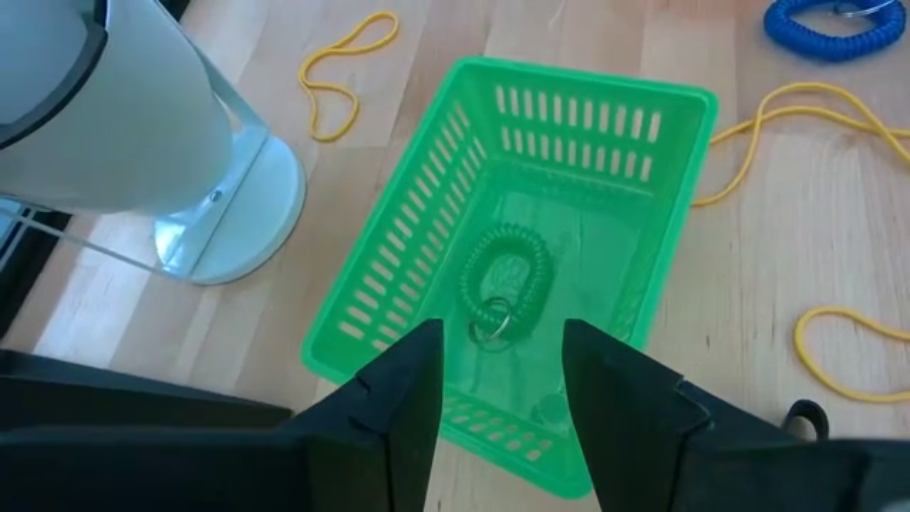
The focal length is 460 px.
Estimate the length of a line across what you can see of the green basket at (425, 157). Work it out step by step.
Real size ~ 11.3 cm
Opposite edges: (380, 196), (659, 304)
Apparent size = sqrt((659 - 380)**2 + (304 - 196)**2) = 299 px
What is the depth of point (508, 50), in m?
0.28
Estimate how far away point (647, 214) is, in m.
0.22
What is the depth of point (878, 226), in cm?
18.9
